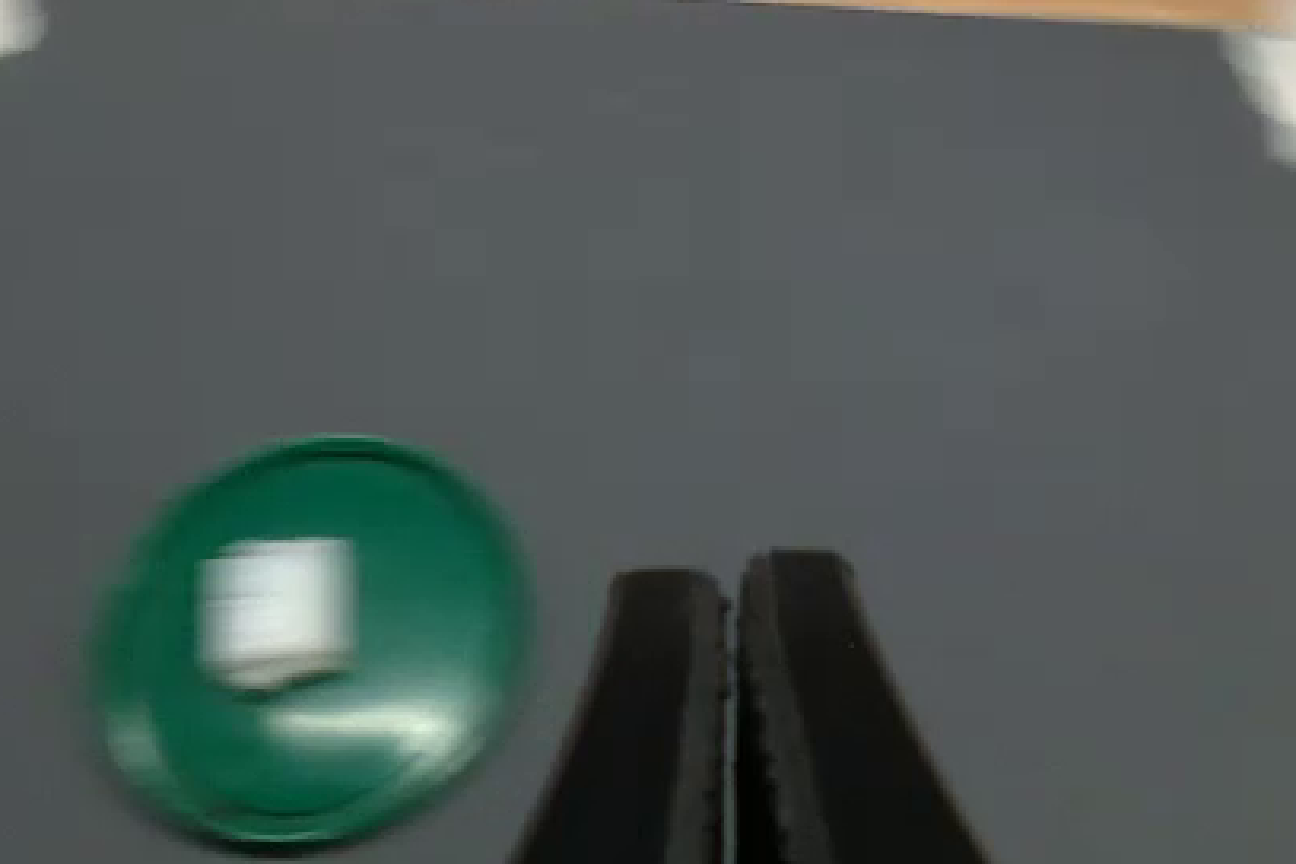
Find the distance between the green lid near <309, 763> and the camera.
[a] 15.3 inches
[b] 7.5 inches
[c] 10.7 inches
[a]
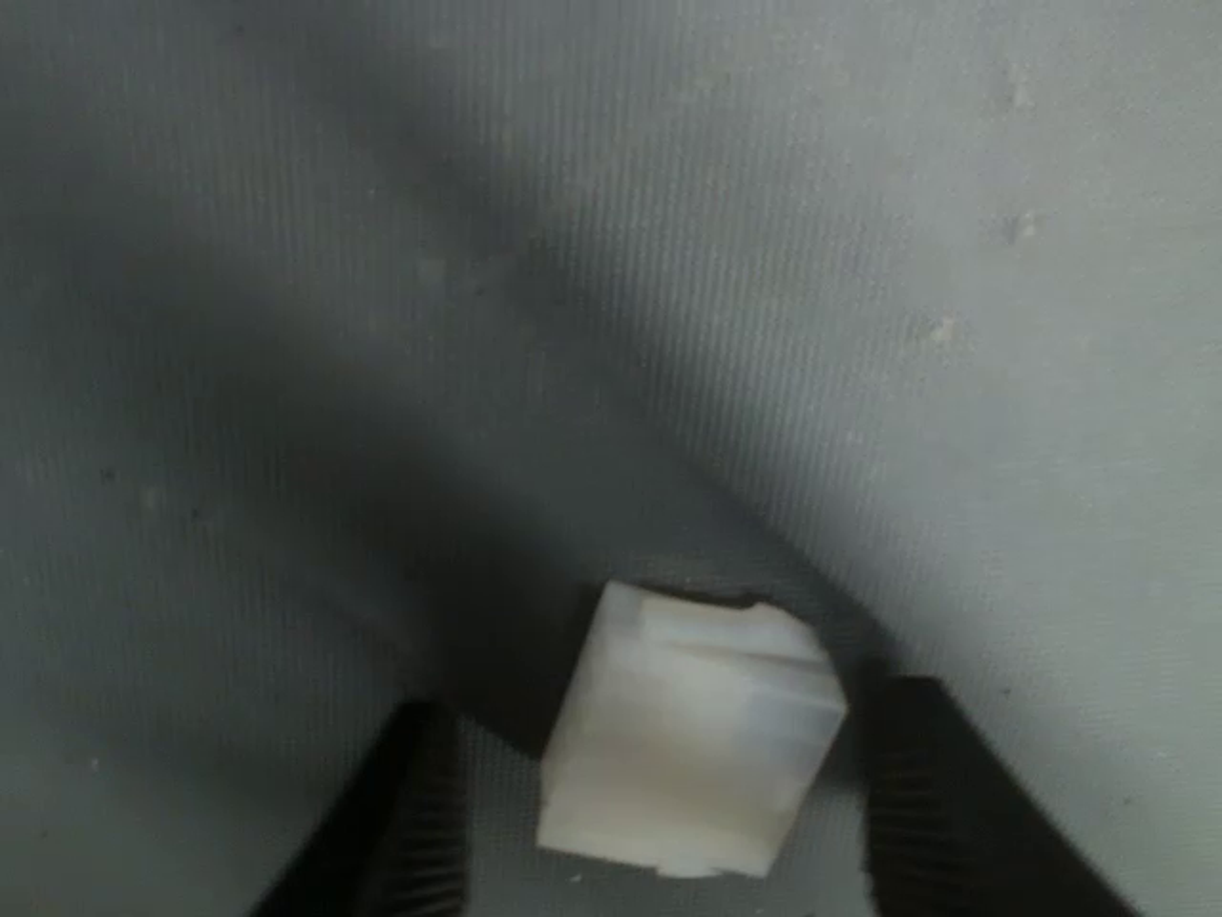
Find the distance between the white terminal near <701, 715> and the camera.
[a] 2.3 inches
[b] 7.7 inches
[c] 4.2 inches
[c]
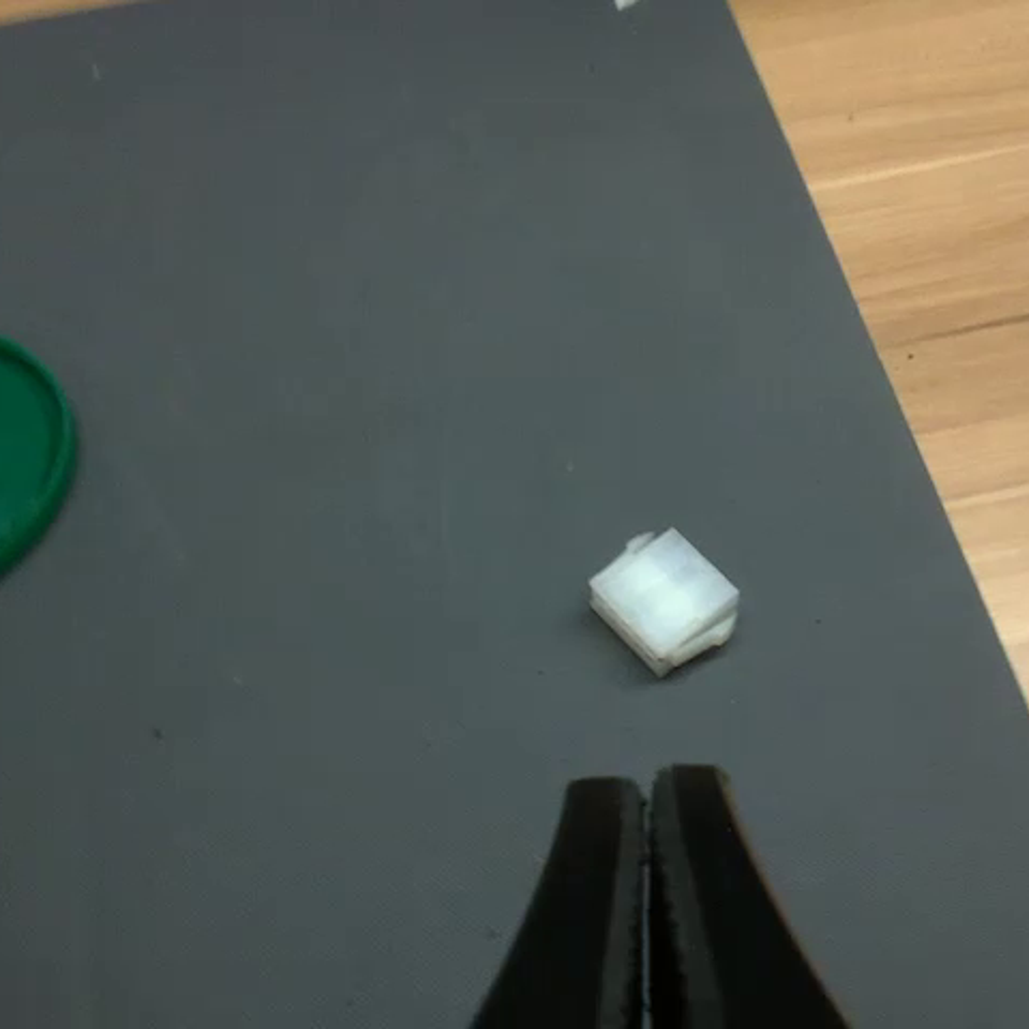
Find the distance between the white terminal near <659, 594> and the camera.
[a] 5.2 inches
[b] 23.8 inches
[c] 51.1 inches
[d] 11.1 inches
[d]
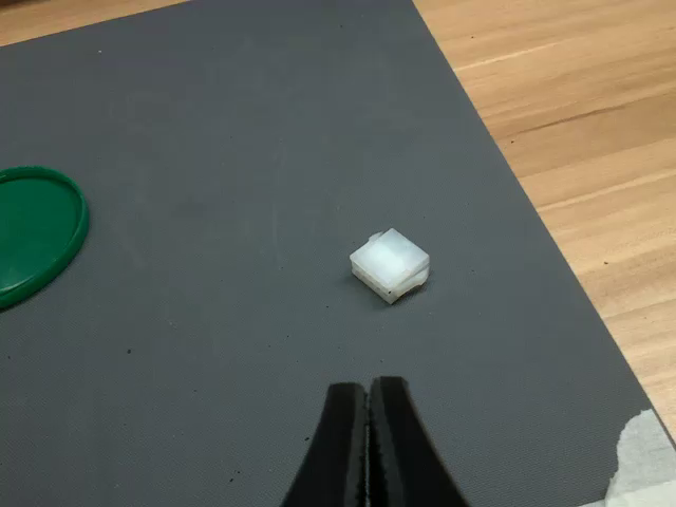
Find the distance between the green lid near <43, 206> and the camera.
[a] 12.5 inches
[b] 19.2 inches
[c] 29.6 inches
[a]
